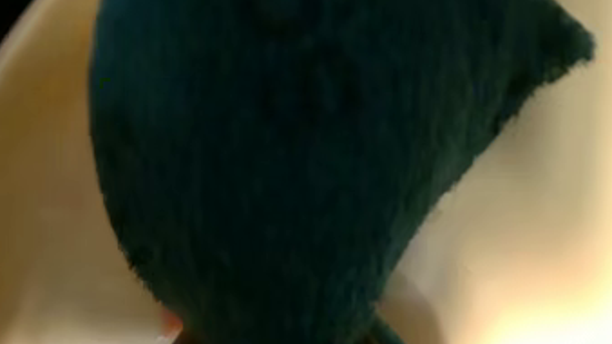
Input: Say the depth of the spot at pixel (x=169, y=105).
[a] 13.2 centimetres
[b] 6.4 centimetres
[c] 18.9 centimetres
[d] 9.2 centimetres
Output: b
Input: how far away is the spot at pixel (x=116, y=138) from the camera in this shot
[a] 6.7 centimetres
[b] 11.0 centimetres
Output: a
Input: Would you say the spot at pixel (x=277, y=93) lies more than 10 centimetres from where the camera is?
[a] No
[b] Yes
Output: a
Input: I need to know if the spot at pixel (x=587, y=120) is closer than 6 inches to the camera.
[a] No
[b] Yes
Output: b
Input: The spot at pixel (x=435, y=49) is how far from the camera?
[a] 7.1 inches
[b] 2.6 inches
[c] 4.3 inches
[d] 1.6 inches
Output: b
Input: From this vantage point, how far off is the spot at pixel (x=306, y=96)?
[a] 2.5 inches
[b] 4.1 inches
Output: a
